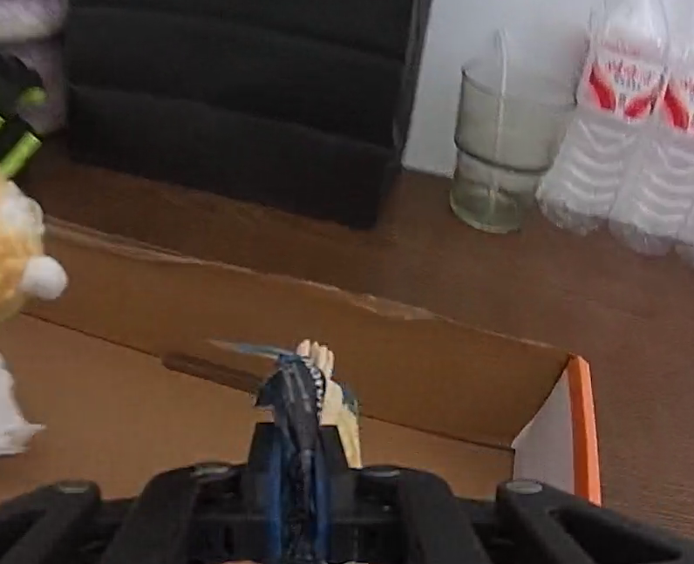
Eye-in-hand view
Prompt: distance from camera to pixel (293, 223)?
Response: Close to 448 mm.

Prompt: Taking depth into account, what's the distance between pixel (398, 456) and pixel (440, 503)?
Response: Approximately 218 mm.

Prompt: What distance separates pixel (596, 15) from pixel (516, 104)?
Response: Best guess: 96 mm.

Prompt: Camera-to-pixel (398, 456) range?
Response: Around 300 mm.

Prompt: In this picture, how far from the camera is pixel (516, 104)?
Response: 419 mm from the camera.

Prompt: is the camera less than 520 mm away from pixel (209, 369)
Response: yes

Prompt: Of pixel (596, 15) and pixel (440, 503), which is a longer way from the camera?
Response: I think pixel (596, 15).

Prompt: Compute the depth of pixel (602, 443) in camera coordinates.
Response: Roughly 327 mm from the viewpoint.

